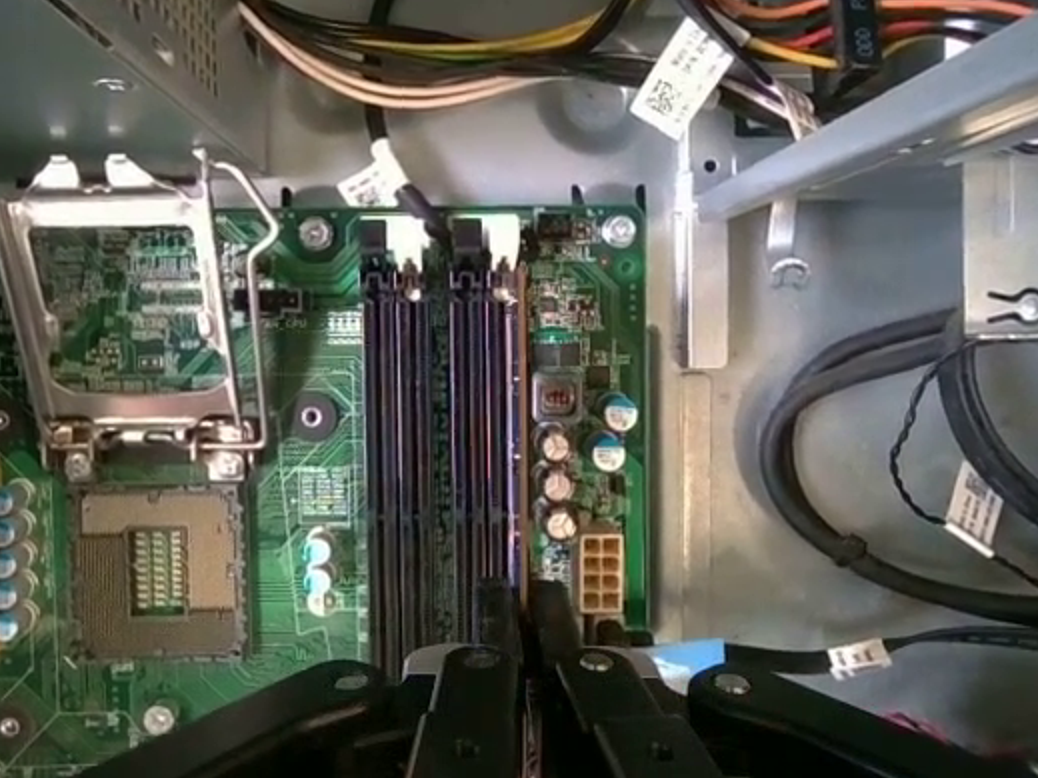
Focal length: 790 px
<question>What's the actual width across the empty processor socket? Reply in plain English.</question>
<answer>Roughly 4.0 centimeters.</answer>
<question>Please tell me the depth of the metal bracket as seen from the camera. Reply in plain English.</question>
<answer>Looks like 11.7 centimeters.</answer>
